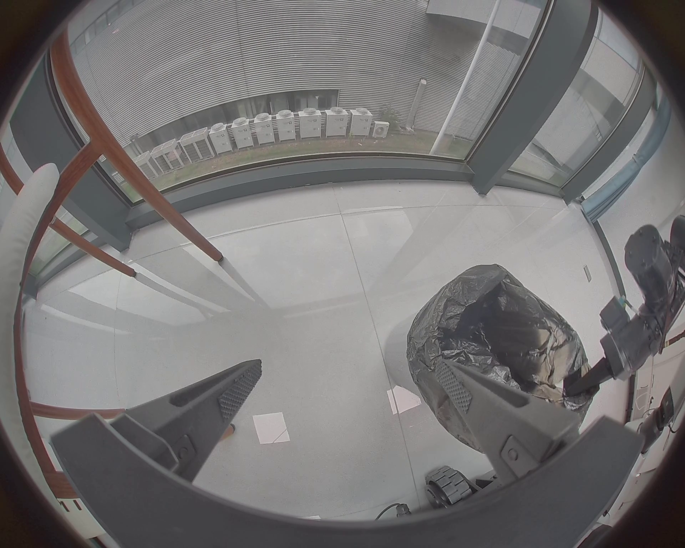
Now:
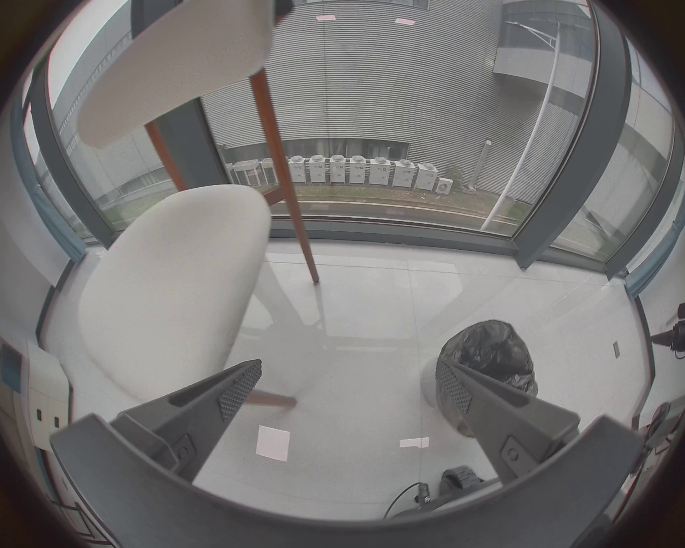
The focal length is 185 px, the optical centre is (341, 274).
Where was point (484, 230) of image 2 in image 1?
[431, 155]
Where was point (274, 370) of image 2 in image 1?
hidden
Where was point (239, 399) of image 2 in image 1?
on the gripper
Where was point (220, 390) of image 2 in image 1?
on the gripper
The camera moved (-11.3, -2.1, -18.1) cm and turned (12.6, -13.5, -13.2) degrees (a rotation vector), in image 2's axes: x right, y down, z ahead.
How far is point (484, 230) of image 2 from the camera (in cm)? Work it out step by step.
Match in image 1: (431, 155)
Lens distortion: too large to triangulate
Depth ≈ 75.1 cm
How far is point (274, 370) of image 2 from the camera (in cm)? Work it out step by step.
Match in image 1: hidden, so can't triangulate
Depth ≈ 50.7 cm
